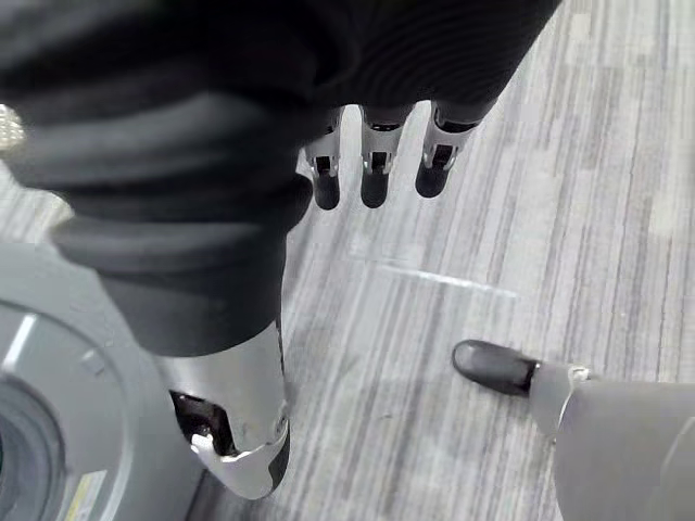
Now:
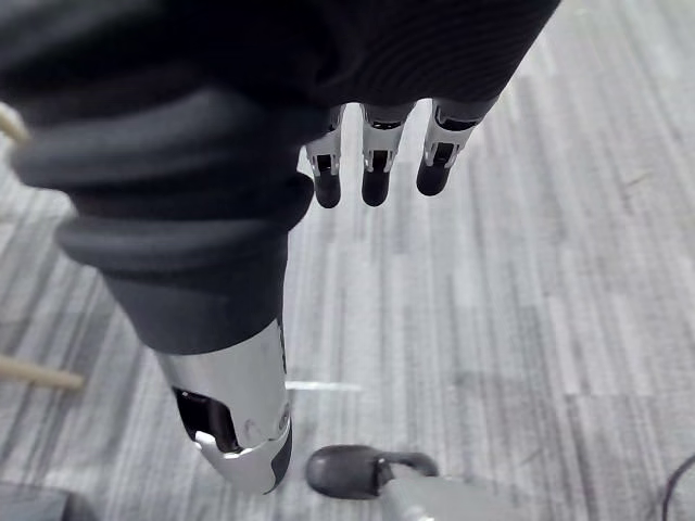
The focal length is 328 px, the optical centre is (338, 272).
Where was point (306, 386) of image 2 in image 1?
[459, 283]
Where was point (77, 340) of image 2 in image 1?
hidden
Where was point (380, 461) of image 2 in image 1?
[528, 363]
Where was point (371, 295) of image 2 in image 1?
[546, 208]
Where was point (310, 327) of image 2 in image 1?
[470, 229]
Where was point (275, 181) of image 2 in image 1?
on the gripper
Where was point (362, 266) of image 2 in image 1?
[539, 176]
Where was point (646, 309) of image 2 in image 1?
out of view
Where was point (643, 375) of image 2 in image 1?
out of view
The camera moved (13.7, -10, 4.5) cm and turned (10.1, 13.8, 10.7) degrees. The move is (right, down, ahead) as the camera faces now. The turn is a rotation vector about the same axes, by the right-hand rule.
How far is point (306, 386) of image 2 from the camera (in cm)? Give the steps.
Same point in image 1: (459, 283)
Lens distortion: small
Corrected for the turn = (459, 283) rotated by (-10.1, -13.8, -10.7) degrees = (382, 325)
Disparity in x = 382 - 306 = 76 px
Pixels from centre = 382 - 338 = 44 px
Depth = (focal length · move right - pixels from centre · move ahead) / disparity = (328 · 13.7 - 44 · 4.5) / 76 = (4493.6 - 198) / 76 = 4295.6 / 76 = 56.5 cm
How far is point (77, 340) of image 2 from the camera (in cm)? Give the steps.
Same point in image 1: hidden, so can't triangulate
Estimated depth ≈ 65.8 cm
